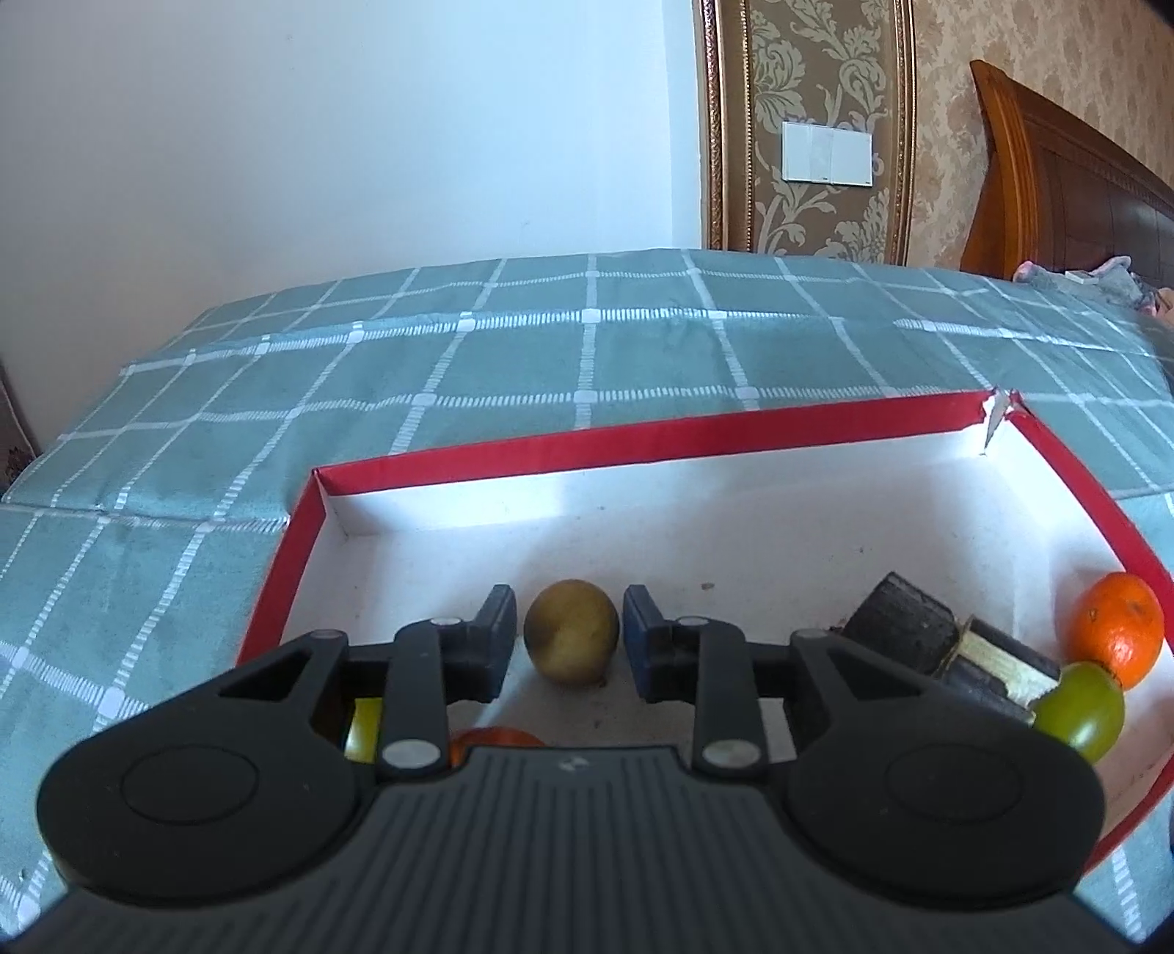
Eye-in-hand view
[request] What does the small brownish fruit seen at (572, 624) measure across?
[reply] 2.6 centimeters
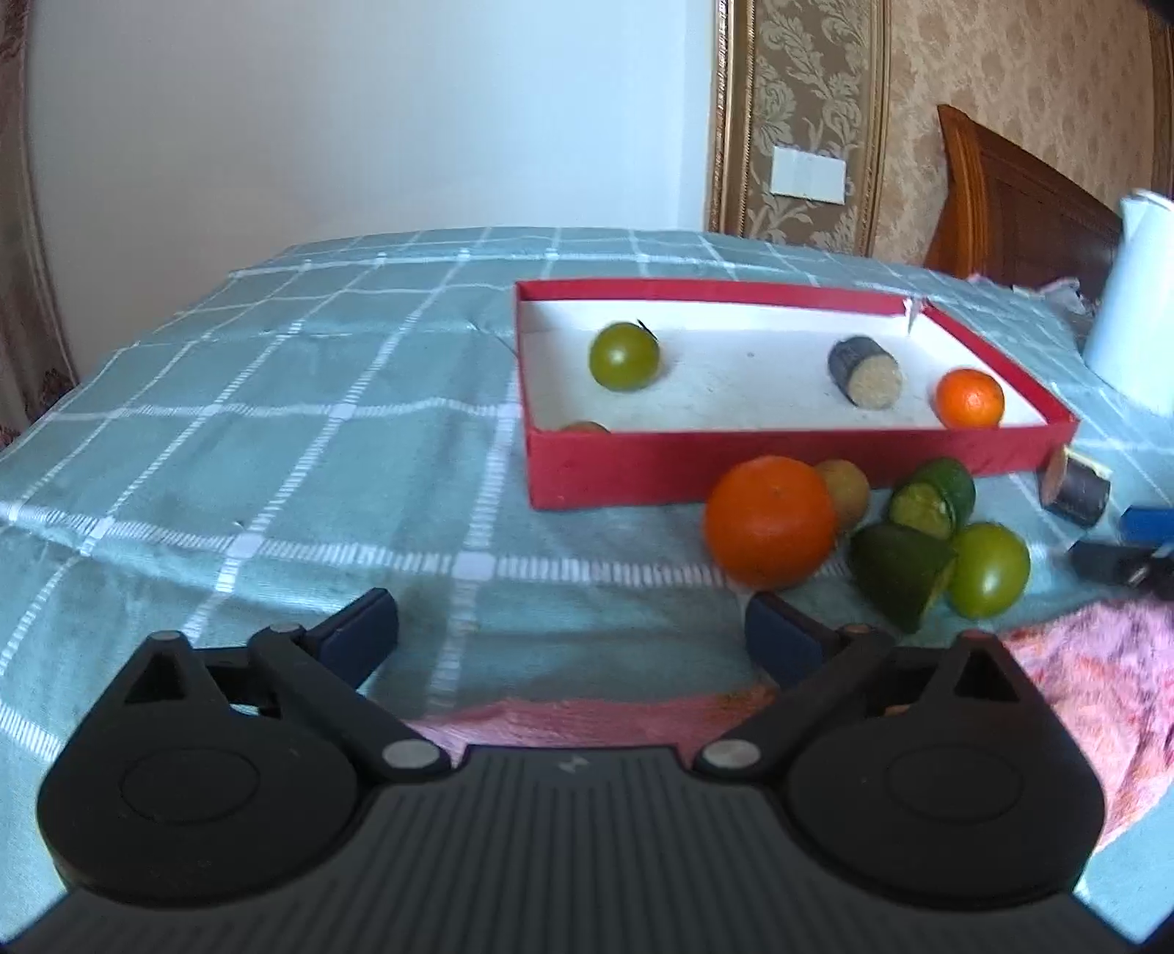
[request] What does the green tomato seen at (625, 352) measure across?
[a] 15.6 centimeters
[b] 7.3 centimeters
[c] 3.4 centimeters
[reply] c
